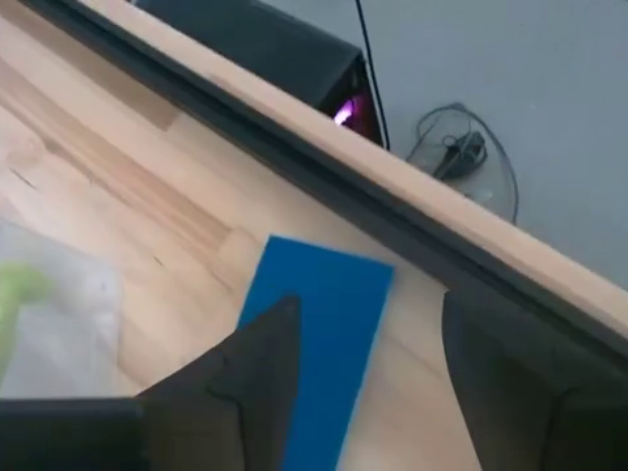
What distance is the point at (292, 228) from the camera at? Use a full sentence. Along the camera's viewing axis, the point at (292, 228) is 22.1 cm out.
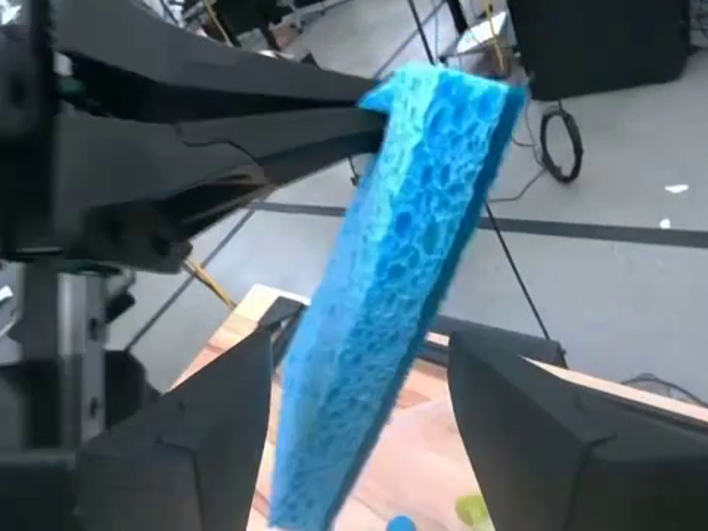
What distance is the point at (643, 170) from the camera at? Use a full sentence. Along the camera's viewing axis, the point at (643, 170) is 181.2 cm out.
